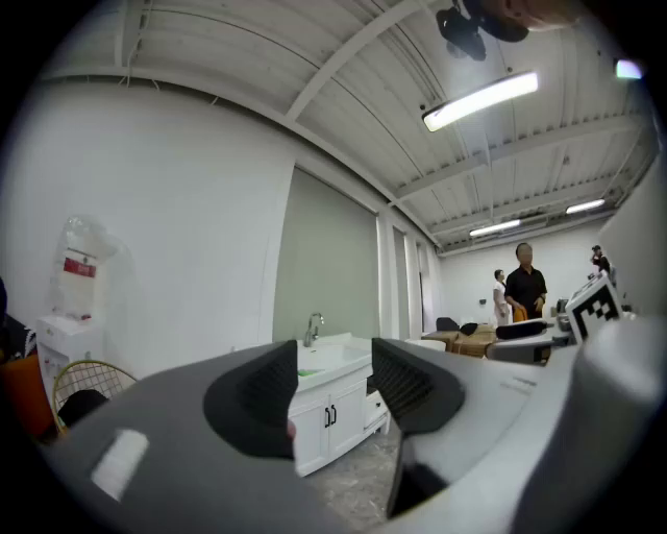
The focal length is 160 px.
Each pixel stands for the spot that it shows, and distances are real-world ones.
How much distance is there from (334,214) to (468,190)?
2397mm

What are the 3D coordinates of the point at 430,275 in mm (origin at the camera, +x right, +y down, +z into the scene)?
(2162, 272, 3276)

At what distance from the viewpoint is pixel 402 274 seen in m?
2.676

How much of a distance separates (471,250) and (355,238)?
3933 mm

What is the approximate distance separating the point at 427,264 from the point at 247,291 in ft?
11.646

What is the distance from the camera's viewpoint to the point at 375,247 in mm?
2269

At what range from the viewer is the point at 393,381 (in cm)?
7.3

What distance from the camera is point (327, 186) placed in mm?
1789

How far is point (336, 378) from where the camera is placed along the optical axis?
61.8 centimetres

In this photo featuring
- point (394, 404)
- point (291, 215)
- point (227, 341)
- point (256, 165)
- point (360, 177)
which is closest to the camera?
point (394, 404)

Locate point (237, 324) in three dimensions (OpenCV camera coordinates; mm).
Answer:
(-589, 361, 804)

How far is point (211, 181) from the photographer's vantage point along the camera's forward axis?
31.83 inches

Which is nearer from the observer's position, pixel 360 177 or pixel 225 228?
pixel 225 228

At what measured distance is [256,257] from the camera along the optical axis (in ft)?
3.175

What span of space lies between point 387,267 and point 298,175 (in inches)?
63.91

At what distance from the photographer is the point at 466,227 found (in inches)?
123.08

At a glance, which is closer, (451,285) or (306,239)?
(306,239)

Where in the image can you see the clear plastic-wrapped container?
(81, 282)
